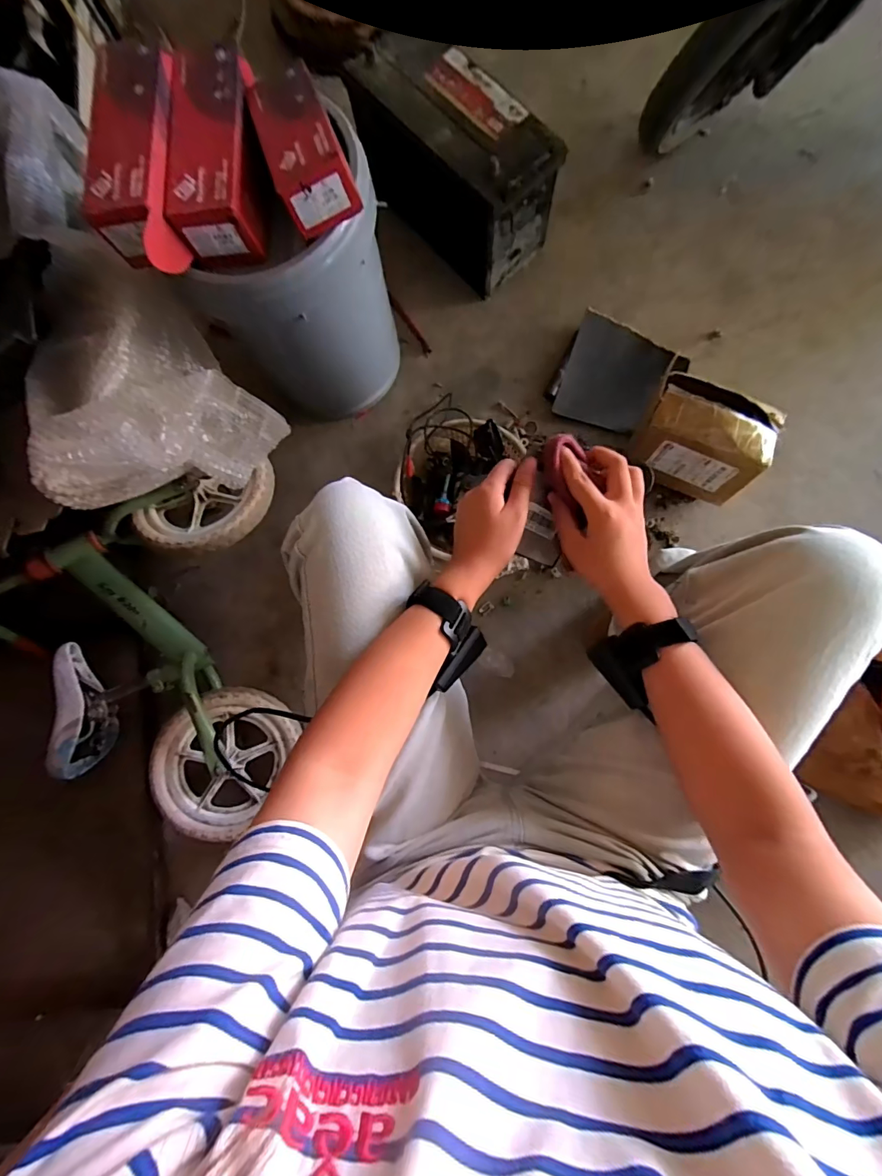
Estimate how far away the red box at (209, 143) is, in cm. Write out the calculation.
Opposite edges: (188, 50), (220, 264)
Real size ≈ 27.2 cm
Size in the image = √((220 - 188)² + (264 - 50)²) = 216 px
Focal length ≈ 450 px
Distance from the camera = focal length × real size / size in the image = 450 × 27.2 / 216 = 56.7 cm
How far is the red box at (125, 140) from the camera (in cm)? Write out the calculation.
Opposite edges: (134, 42), (123, 258)
Real size ≈ 26.5 cm
Size in the image = √((134 - 123)² + (258 - 42)²) = 216 px
Distance from the camera = focal length × real size / size in the image = 450 × 26.5 / 216 = 55.2 cm
